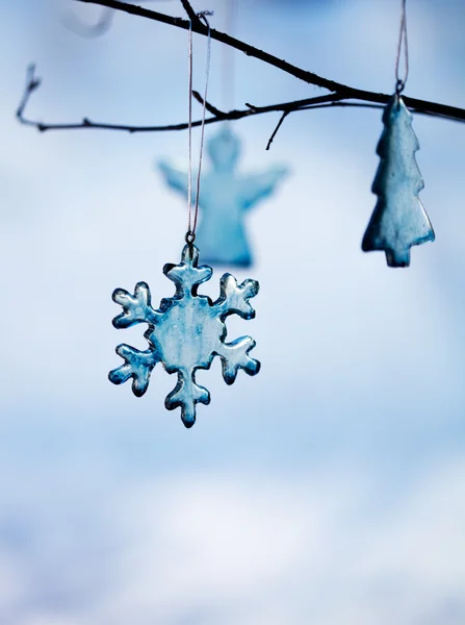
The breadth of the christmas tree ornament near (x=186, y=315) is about 2.2 inches.
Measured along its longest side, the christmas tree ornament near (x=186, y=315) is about 6.5 inches.
